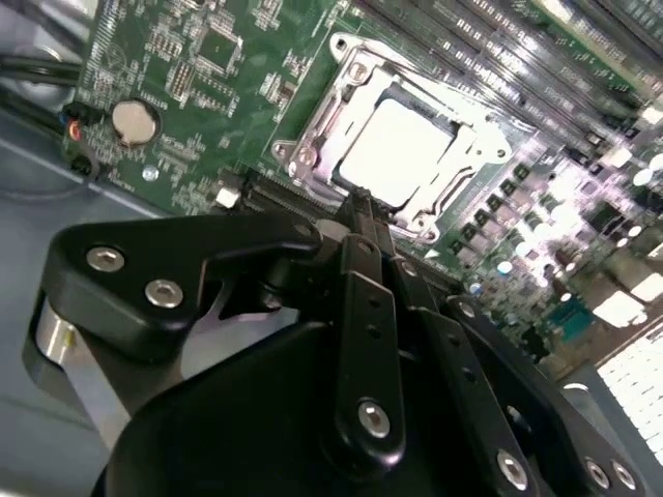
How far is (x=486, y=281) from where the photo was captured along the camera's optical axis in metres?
0.244

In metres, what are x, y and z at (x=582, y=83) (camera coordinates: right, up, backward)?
(0.114, 0.074, -0.184)

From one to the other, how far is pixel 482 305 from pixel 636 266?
83 millimetres

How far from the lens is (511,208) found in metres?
0.214

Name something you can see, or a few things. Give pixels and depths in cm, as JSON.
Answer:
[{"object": "framed socket", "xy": [311, 155], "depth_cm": 19.9}, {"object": "cpu", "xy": [399, 150], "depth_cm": 19.6}]

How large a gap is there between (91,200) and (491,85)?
0.199 metres

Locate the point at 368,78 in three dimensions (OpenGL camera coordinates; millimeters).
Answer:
(17, 74, -181)

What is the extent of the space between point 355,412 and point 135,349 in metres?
0.038

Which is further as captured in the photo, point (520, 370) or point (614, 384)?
point (614, 384)

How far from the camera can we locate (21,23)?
19.1 cm

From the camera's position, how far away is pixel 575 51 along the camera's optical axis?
165 millimetres

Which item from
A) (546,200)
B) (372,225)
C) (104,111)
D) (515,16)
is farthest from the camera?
(546,200)

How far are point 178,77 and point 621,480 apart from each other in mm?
206

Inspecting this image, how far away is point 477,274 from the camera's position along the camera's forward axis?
0.243 meters

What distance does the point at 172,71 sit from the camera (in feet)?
0.610

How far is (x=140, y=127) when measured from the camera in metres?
0.194

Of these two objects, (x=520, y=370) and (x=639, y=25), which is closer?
(x=520, y=370)

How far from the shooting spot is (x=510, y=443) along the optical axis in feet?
0.228
